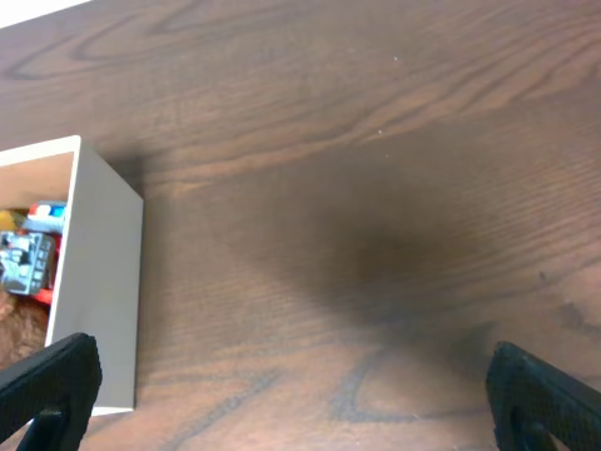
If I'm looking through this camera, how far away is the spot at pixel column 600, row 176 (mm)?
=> Roughly 331 mm
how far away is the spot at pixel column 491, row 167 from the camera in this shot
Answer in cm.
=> Roughly 34.8 cm
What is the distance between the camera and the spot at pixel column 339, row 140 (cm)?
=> Roughly 38.2 cm
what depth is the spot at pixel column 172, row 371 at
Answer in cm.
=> Roughly 31.2 cm
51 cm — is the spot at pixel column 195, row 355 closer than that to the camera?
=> Yes
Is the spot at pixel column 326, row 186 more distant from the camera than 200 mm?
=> Yes
